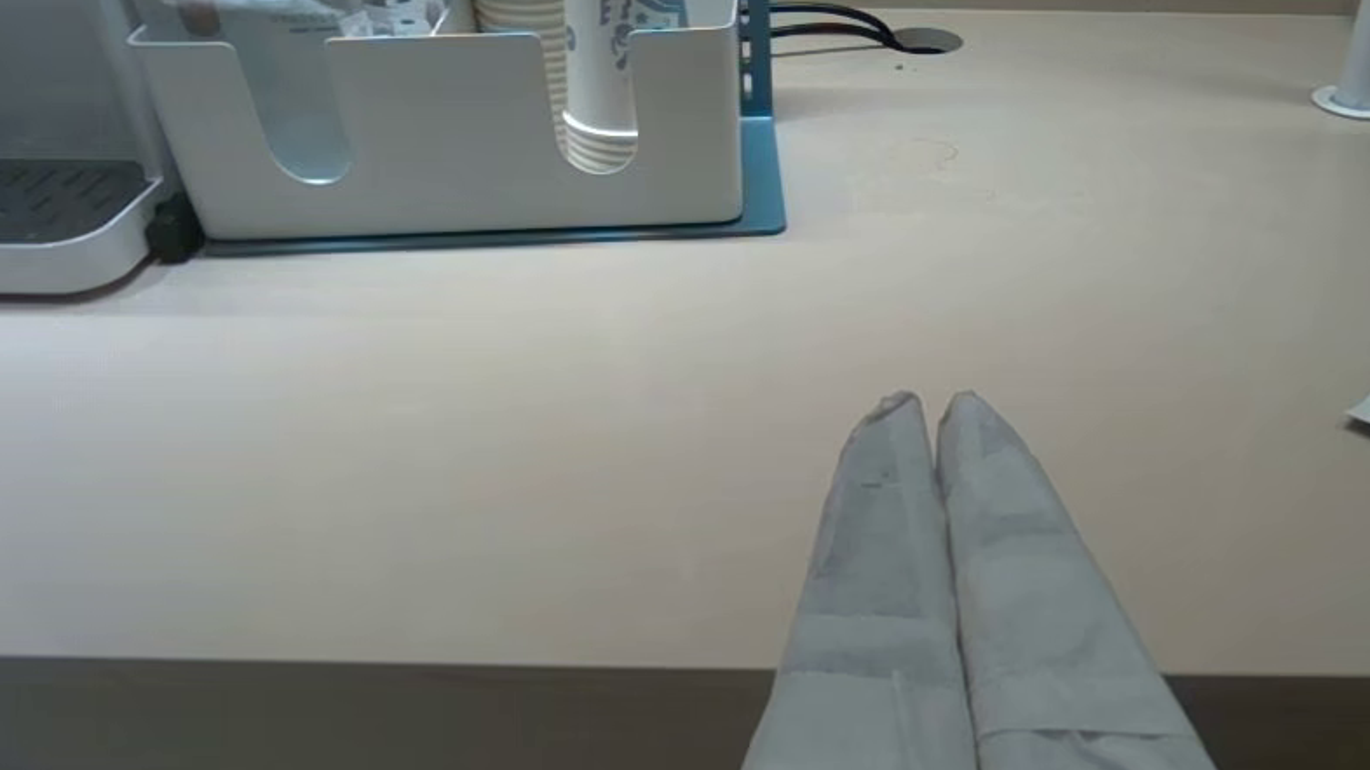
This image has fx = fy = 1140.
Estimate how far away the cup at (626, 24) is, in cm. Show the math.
Actual size ≈ 5.7 cm
Opposite edges: (566, 27), (686, 23)
Size in the image = √((686 - 566)² + (27 - 23)²) = 120 px
Distance = focal length × actual size / size in the image = 1140 × 5.7 / 120 = 54.1 cm
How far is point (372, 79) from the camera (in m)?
0.536
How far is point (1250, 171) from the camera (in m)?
0.669
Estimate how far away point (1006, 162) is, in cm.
67.6
